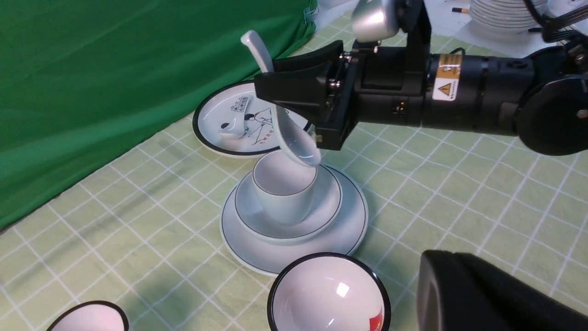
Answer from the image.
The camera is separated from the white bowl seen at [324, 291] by 423mm.
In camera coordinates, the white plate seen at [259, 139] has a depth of 633mm.
